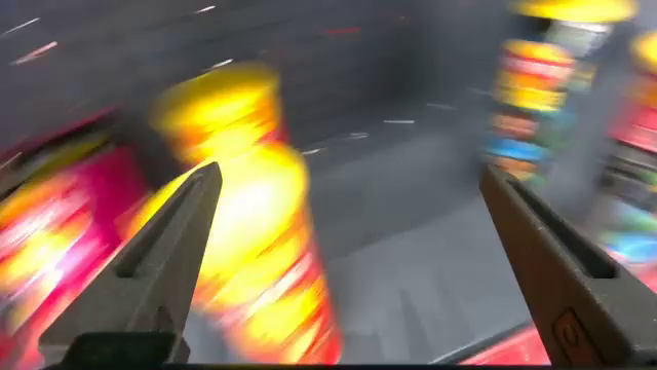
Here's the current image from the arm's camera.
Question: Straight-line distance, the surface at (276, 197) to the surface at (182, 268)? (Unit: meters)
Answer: 0.063 meters

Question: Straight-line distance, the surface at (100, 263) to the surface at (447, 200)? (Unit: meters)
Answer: 0.380 meters

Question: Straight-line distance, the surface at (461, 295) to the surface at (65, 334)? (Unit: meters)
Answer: 0.312 meters

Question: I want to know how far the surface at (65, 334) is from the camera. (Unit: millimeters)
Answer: 63 millimeters

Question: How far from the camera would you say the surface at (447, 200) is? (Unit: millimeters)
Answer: 404 millimeters

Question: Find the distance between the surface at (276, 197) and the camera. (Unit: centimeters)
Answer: 14.8 centimeters

